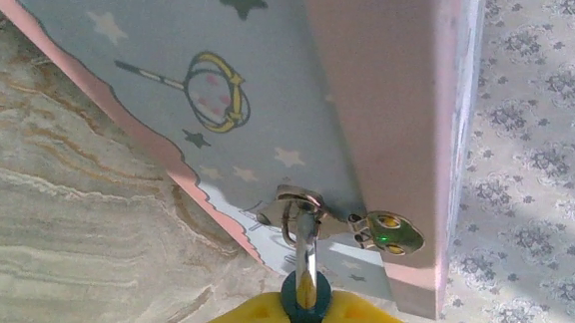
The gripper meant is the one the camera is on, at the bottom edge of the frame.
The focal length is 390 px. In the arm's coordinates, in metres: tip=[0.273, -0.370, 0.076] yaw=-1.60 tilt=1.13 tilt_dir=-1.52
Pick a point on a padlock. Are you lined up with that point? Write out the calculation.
Padlock: at (304, 293)
Spot straight below the gripper: (128, 259)
Offset right in the image ~ -0.006 m (measured parallel to the ground, though from here the point appears right of the landing spot)
Offset up in the image ~ 0.014 m (measured parallel to the ground, though from here the point appears below the landing spot)
Image right, in the arm's axes = (cos(yaw), sin(yaw)) = (cos(-1.60), sin(-1.60)) = (-0.029, -1.000)
Image up, in the arm's axes = (-sin(yaw), cos(yaw)) = (1.000, -0.029)
Move = offset right * image right + offset up * image up = -0.006 * (-0.029, -1.000) + 0.014 * (1.000, -0.029) = (0.014, 0.006) m
Goal = tip + move = (0.273, -0.370) + (0.014, 0.006) = (0.287, -0.364) m
Distance to move = sqrt(0.014**2 + 0.006**2) = 0.015 m
Lined up (within 0.02 m)? 0.015 < 0.02, so yes
